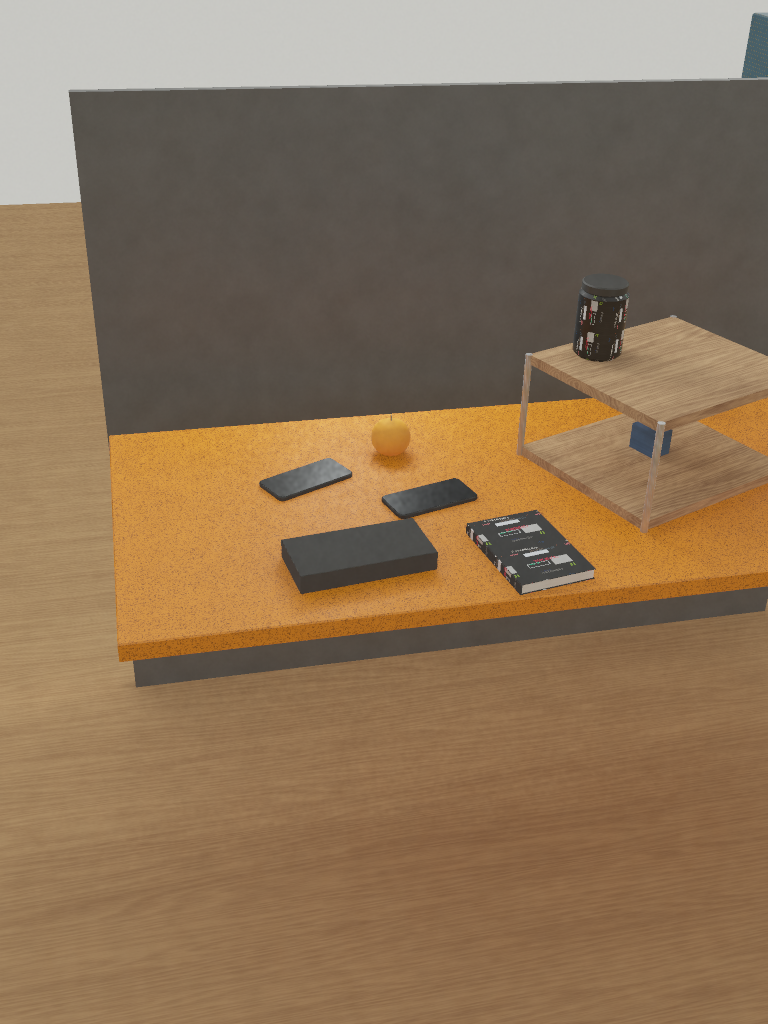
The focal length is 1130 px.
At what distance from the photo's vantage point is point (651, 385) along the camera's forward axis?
69.45 inches

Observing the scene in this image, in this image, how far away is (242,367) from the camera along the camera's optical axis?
222.0cm

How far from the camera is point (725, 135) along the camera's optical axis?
2198 mm

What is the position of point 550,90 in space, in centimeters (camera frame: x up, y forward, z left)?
(77.2, 207.9, -30.5)

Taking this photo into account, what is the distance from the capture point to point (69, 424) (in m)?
3.67

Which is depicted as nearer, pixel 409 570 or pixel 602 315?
pixel 409 570

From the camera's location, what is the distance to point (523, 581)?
1.59 meters

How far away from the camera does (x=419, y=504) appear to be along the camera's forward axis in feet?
5.85

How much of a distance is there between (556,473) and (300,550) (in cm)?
50.0

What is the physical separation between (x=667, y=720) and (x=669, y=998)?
28.12 inches

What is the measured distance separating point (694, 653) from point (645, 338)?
104.7 cm

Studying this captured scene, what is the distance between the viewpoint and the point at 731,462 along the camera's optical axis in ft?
6.27

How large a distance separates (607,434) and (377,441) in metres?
0.41

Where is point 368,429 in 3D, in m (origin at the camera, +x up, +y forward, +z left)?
(0.147, 2.022, 0.028)

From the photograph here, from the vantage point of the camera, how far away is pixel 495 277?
2242mm

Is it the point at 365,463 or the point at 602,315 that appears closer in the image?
the point at 602,315
